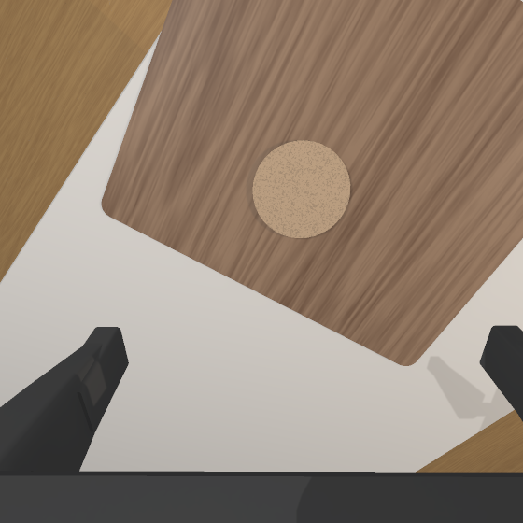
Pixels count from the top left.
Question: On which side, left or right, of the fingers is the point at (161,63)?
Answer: Left, no doubt.

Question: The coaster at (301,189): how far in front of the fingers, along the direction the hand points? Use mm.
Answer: Approximately 266 millimeters.

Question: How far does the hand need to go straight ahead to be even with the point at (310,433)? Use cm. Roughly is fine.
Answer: Roughly 24 centimeters ahead of the tips.

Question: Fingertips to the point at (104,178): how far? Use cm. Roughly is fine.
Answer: Around 34 centimeters, I'd say.

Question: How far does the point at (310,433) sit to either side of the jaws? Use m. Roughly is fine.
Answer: 0.05 meters to the right to line up with the point at (310,433).

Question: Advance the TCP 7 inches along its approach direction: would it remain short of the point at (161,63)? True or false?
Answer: true

